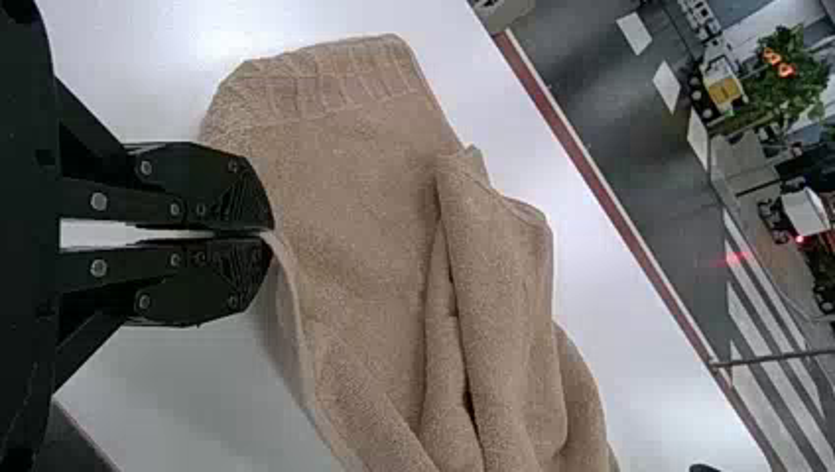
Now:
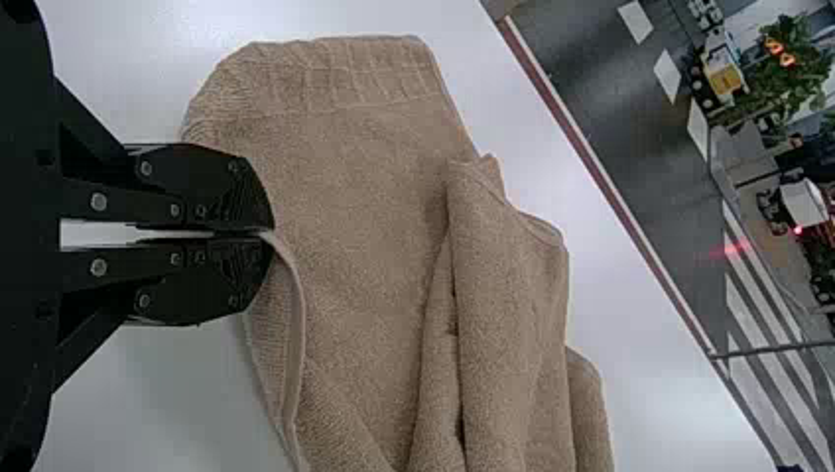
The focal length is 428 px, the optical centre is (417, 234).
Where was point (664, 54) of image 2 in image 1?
[663, 65]
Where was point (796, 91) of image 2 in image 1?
[795, 101]
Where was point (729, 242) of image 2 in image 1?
[730, 251]
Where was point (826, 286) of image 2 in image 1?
[829, 295]
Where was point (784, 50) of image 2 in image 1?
[782, 60]
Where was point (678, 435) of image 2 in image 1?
[671, 432]
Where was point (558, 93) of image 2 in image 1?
[558, 104]
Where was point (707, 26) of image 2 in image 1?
[706, 37]
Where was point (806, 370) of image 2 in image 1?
[810, 378]
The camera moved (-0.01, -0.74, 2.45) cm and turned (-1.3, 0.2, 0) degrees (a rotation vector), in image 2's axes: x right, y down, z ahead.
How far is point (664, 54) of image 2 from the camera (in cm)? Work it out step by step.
In image 1: (663, 65)
Lens distortion: small
With the camera's turn undone = (663, 65) rotated by (1.3, -0.2, 0) degrees = (663, 54)
Shift in x = 663 - 664 = -1 px, too small to triangulate
Depth ~ 660.1 cm
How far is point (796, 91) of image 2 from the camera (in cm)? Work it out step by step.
In image 1: (795, 101)
Lens distortion: small
With the camera's turn undone = (795, 101) rotated by (1.3, -0.2, 0) degrees = (795, 91)
Shift in x = 795 - 796 = -1 px, too small to triangulate
Depth ~ 666.5 cm
